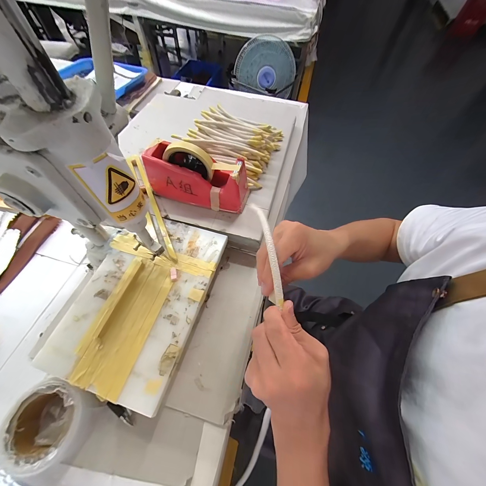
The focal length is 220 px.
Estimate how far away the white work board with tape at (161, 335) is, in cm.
37.6
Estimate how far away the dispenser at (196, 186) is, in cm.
43.8
